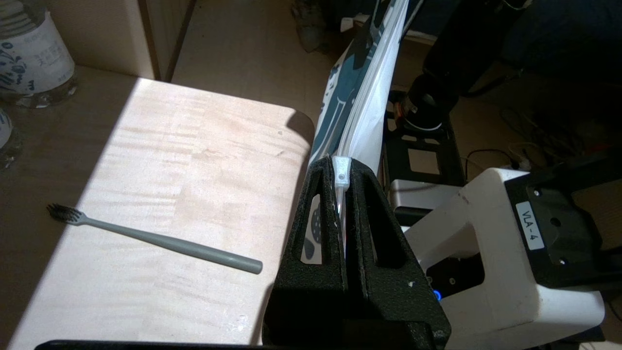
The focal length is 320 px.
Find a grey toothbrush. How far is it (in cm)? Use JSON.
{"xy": [155, 238], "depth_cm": 26.9}
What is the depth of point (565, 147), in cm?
168.6
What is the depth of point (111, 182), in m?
0.29
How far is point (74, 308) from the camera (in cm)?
23.3
